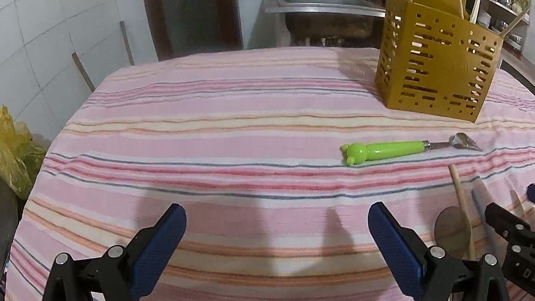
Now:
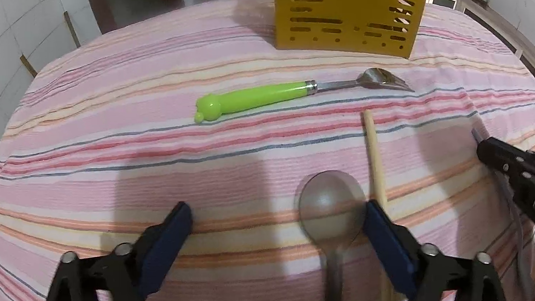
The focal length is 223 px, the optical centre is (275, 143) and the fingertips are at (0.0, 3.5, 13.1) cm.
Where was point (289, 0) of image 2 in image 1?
[405, 70]
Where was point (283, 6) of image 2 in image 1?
[400, 74]
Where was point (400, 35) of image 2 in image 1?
[472, 104]
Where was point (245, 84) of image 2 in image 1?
[377, 137]
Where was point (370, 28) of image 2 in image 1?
[454, 98]
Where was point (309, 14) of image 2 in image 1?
[416, 83]
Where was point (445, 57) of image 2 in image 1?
[499, 121]
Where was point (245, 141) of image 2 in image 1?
[387, 184]
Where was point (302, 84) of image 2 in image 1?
[421, 143]
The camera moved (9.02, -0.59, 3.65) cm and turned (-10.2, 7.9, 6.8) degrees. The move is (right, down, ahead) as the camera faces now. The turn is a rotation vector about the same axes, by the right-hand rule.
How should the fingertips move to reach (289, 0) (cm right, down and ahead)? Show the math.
Match in image 1: (405, 70)
Lens distortion: too large to triangulate
Estimated depth ≈ 16.8 cm
Right of the camera ≈ 1.3 cm
Down from the camera ≈ -12.7 cm
From the fingertips = (right, down, depth) - fingertips = (1.3, -12.7, 16.8) - (0.0, 3.5, 13.1) = (1.3, -16.2, 3.7) cm
Would the fingertips close on that exact spot? no
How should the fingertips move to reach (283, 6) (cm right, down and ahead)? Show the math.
Match in image 1: (400, 74)
Lens distortion: too large to triangulate
Estimated depth ≈ 17.3 cm
Right of the camera ≈ 0.7 cm
Down from the camera ≈ -12.3 cm
From the fingertips = (right, down, depth) - fingertips = (0.7, -12.3, 17.3) - (0.0, 3.5, 13.1) = (0.7, -15.8, 4.2) cm
Would the fingertips close on that exact spot? no
